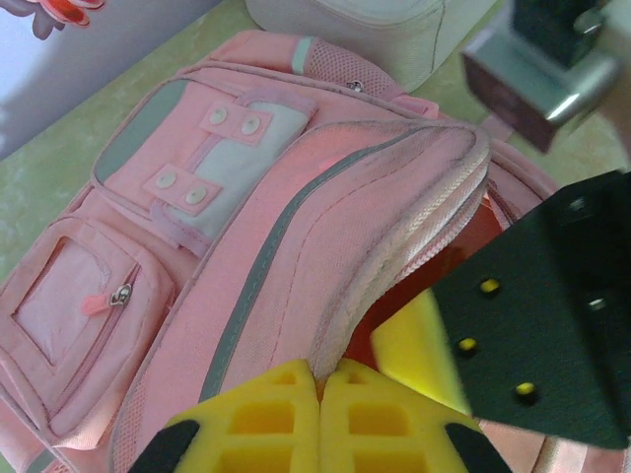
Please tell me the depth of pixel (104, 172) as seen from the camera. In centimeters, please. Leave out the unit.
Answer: 28.0
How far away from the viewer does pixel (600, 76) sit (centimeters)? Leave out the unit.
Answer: 10.3
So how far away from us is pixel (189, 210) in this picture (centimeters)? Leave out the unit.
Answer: 23.8
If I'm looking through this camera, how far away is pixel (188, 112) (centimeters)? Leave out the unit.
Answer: 28.5
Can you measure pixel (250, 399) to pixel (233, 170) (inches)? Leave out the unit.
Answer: 7.7
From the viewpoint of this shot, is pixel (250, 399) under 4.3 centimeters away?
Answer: no
